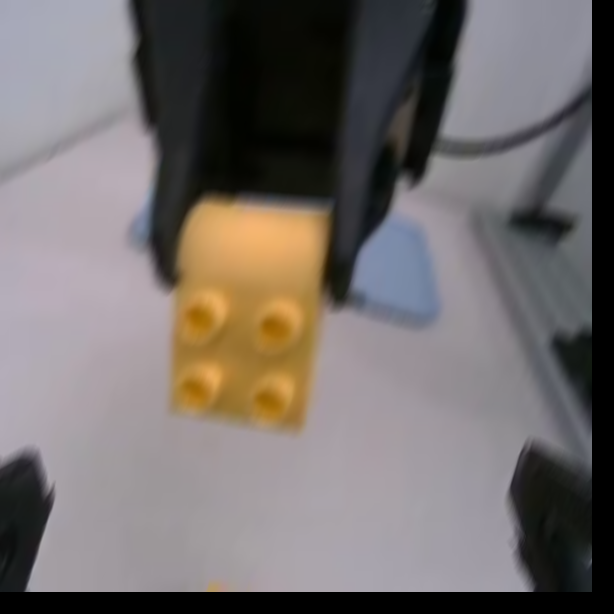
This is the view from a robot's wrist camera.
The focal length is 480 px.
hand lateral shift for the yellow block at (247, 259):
Left by 0.6 centimetres
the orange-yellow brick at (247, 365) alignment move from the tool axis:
Left by 0.6 centimetres, up by 1.6 centimetres
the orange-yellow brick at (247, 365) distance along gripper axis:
1.4 centimetres
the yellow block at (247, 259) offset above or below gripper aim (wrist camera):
Up by 3.7 centimetres
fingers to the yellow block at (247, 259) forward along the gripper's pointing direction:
2.2 centimetres
